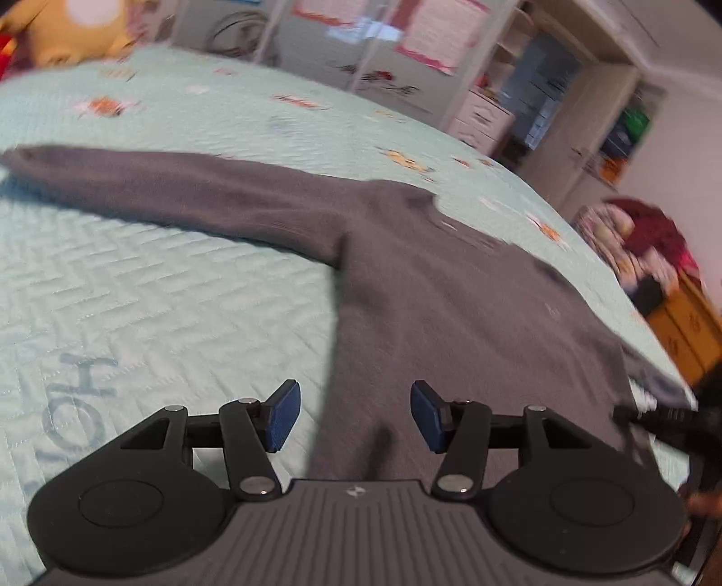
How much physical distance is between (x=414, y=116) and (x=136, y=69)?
1854 mm

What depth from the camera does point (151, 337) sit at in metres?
0.155

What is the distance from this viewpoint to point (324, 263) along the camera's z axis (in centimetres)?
26.3

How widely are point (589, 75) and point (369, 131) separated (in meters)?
2.961

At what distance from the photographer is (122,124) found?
31.0 centimetres

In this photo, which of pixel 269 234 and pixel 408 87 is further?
pixel 408 87

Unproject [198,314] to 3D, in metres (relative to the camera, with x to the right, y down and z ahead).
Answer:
(-0.091, 0.006, 0.180)

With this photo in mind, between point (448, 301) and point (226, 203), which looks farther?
point (448, 301)

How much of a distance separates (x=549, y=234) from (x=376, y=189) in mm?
636

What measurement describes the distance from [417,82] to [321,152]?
1.882 meters

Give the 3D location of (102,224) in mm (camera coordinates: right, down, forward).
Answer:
(-188, -60, 191)

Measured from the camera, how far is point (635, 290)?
1100 mm

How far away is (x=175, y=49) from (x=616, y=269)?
2.154 meters

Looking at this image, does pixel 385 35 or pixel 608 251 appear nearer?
pixel 608 251

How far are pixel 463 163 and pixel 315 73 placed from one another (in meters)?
1.513

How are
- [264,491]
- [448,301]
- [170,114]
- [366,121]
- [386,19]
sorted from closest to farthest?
[264,491], [448,301], [170,114], [366,121], [386,19]

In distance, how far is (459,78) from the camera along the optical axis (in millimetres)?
1781

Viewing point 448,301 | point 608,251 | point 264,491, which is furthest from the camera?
point 608,251

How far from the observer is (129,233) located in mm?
198

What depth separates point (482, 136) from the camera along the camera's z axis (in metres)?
2.051

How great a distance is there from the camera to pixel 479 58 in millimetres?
1667

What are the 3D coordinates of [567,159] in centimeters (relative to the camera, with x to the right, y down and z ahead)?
(173.0, -118.7, 215.9)

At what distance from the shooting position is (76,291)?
14.8 cm
